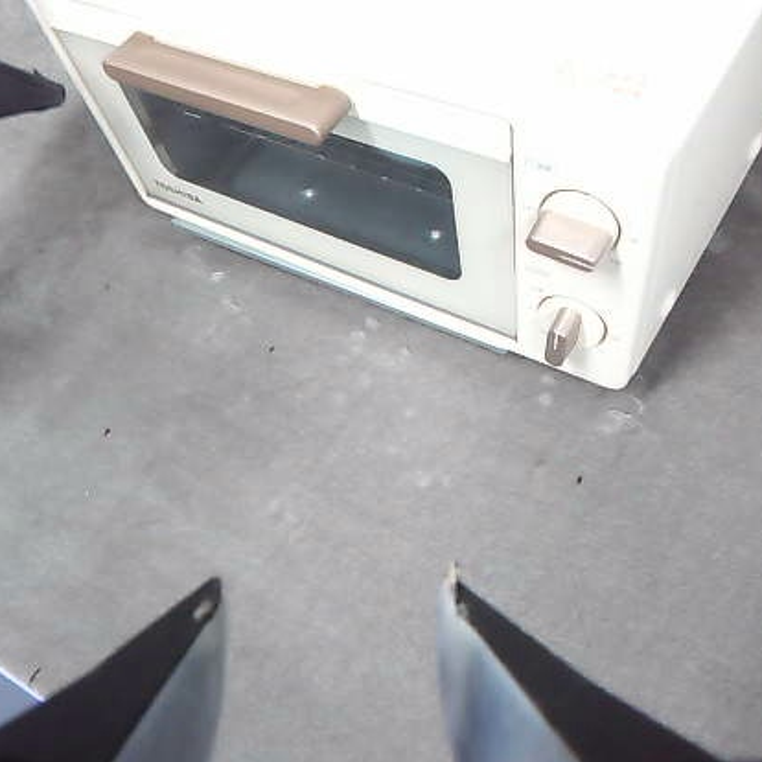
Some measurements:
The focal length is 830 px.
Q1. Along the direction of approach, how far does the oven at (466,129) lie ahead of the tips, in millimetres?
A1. 262 mm

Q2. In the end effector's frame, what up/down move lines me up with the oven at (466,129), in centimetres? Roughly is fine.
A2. up: 7 cm

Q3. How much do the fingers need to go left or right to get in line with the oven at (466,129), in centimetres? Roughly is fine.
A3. right: 6 cm

